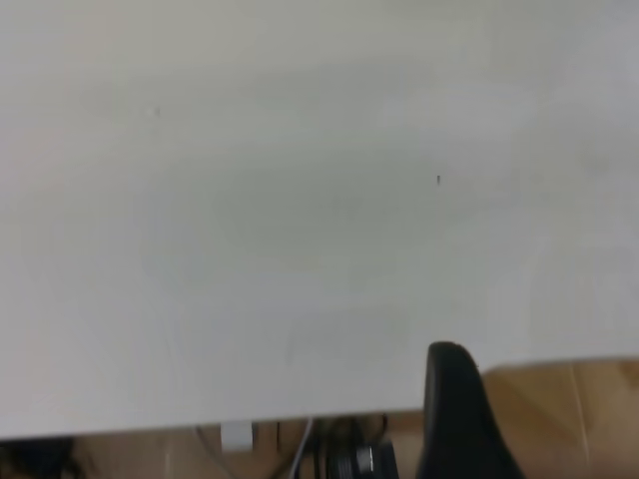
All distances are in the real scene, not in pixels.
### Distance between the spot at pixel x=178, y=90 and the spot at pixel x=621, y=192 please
338 mm.

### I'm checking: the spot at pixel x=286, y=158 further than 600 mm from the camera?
No.

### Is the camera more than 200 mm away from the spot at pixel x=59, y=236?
Yes.

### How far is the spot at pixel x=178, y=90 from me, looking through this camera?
479 mm.

